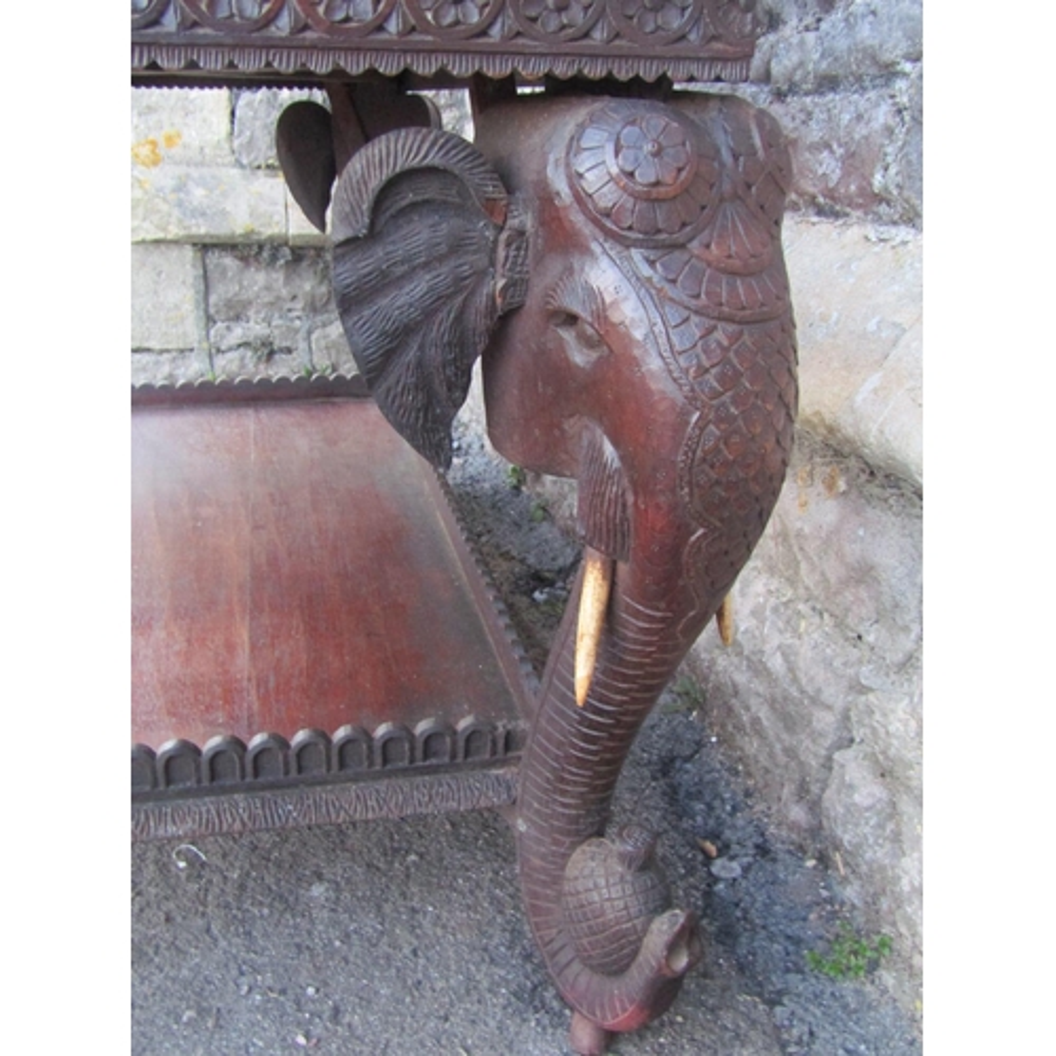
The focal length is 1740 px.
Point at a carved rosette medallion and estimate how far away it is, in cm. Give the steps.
Location: (643, 174)
Opposite edges: (577, 132), (706, 218)
Span in the image = √((706 - 577)² + (218 - 132)²) = 155 px
Physical span ≈ 10.5 cm
Distance = focal length · physical span / span in the image = 1740 · 10.5 / 155 = 117.9 cm
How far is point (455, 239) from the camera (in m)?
1.257
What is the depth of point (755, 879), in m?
1.643
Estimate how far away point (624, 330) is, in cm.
119.4
